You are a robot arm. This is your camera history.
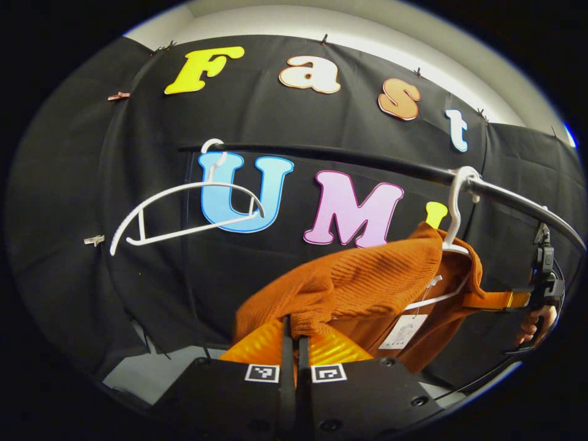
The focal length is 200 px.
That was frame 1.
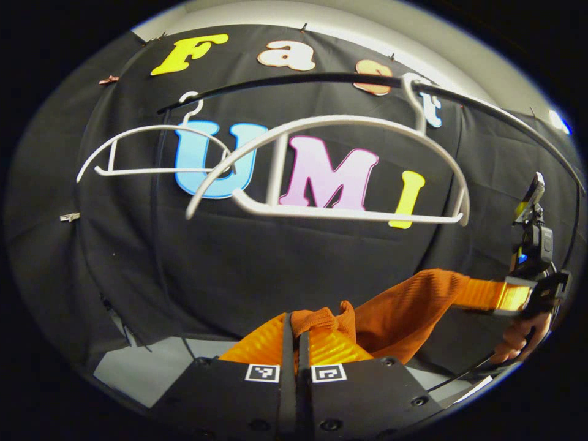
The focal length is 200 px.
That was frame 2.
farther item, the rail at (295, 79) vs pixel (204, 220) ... pixel (204, 220)
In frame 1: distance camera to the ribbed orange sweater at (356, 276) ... 12.9 cm
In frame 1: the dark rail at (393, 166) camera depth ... 17.5 cm
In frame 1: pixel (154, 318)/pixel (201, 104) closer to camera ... pixel (201, 104)
